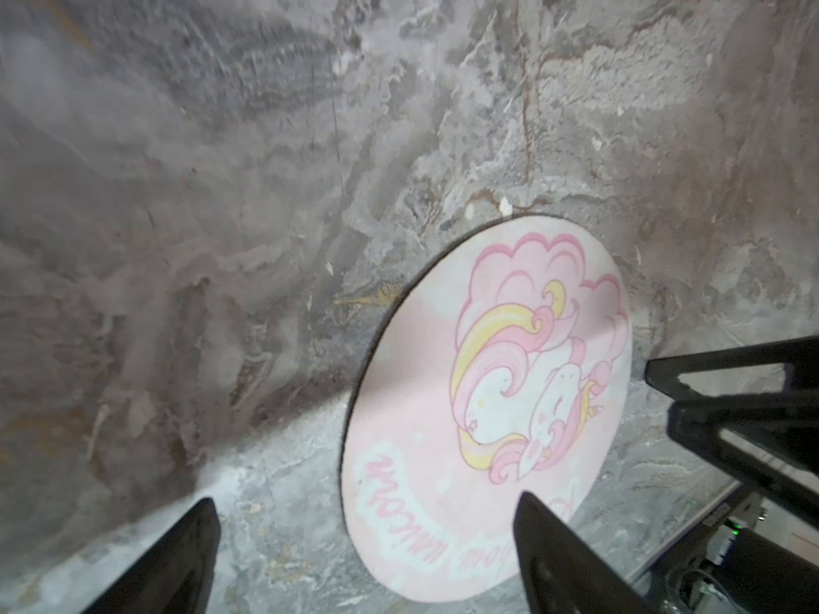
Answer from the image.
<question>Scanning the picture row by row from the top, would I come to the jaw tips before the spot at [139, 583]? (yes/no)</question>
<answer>Yes.</answer>
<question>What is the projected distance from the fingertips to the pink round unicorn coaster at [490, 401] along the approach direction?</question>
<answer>Looks like 5.8 centimetres.</answer>
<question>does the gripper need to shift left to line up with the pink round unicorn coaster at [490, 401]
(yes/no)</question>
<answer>no</answer>
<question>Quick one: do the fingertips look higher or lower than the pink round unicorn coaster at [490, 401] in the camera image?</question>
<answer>The fingertips are lower in the camera image.</answer>
